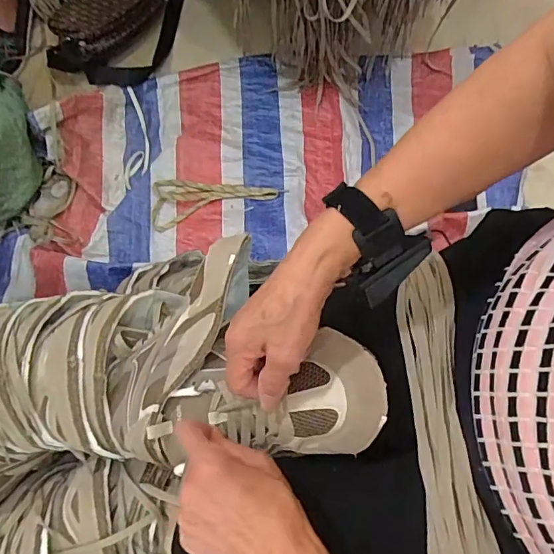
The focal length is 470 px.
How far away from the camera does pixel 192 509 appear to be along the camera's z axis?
316 mm

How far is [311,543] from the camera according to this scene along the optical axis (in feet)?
0.98

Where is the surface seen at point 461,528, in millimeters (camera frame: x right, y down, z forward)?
(133, 181, 337)

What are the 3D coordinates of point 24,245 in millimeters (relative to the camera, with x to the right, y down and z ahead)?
(-418, -52, 774)

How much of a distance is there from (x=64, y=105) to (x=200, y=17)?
35.3 cm

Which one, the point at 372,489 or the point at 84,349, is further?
the point at 84,349

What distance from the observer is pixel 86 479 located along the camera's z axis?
48.2 centimetres

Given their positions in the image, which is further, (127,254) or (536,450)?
(127,254)

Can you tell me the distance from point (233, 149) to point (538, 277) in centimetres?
62.7

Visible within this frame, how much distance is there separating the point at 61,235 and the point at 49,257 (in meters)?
0.04

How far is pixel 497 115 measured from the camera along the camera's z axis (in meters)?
0.30

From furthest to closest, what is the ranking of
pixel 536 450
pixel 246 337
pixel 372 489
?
pixel 372 489, pixel 246 337, pixel 536 450

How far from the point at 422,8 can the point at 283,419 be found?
28.22 inches

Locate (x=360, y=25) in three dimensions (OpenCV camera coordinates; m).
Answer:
(0.131, -0.395, 0.736)

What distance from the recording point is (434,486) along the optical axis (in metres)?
0.35

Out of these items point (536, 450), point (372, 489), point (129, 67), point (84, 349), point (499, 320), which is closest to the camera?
point (536, 450)

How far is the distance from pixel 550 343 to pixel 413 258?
0.403ft

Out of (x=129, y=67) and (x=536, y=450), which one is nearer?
(x=536, y=450)

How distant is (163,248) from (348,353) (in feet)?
1.66

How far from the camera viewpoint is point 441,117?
0.31 meters

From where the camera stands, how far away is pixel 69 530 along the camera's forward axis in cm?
46.2

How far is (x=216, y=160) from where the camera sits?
83.6 cm

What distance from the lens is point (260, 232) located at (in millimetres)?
796
